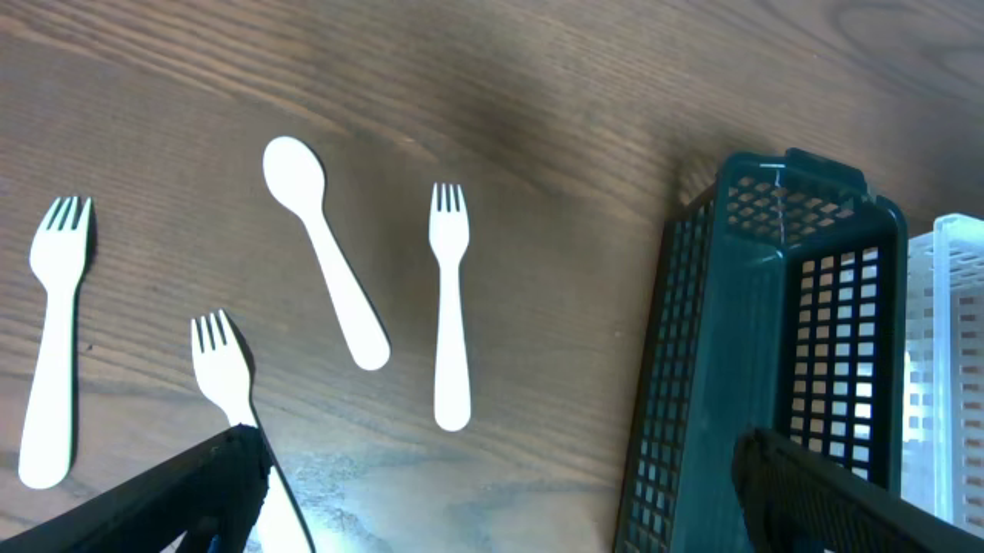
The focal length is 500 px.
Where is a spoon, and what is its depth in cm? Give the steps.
Position in the image: (292, 166)
Edges: (275, 138), (386, 361)
Span in pixels = sqrt((386 - 275)^2 + (361 - 138)^2) = 249 px
Actual span ≈ 16.0 cm
Distance from the camera = focal length * actual span / span in pixels = 500 * 16.0 / 249 = 32.1 cm
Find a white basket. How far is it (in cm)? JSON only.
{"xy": [938, 458], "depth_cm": 32.1}
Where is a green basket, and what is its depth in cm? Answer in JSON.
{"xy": [777, 335], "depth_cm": 36.1}
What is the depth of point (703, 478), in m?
0.33
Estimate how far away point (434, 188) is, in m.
0.33
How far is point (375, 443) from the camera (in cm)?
29.9
